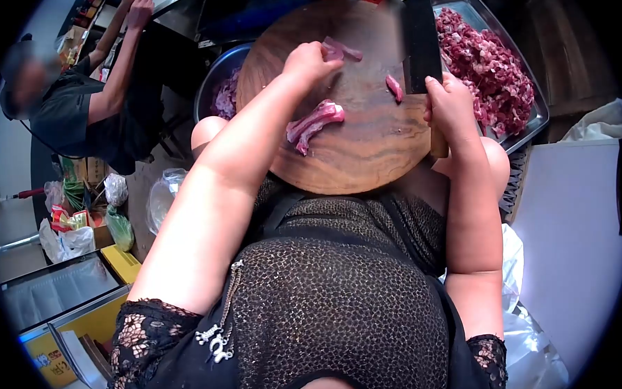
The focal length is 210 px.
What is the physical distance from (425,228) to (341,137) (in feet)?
0.75

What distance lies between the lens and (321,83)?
1.286 ft

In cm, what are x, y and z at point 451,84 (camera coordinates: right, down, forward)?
(19.3, -14.9, 21.7)

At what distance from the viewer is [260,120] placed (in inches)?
10.26

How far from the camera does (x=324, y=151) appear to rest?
411 mm

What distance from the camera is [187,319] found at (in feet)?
0.43

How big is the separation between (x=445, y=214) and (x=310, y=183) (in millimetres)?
261

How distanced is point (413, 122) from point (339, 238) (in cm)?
26.2

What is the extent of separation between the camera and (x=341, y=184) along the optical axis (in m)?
0.41

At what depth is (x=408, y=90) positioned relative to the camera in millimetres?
316

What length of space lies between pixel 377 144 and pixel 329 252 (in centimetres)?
25.0

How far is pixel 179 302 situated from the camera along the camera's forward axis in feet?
0.43

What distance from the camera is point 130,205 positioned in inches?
44.95

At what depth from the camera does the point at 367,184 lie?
396mm

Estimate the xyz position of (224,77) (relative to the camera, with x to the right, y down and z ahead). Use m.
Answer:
(-0.386, -0.520, 0.797)

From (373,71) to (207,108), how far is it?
0.73 m

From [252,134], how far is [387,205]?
274 millimetres

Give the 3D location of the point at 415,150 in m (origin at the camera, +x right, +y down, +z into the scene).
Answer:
(0.199, -0.082, 0.366)
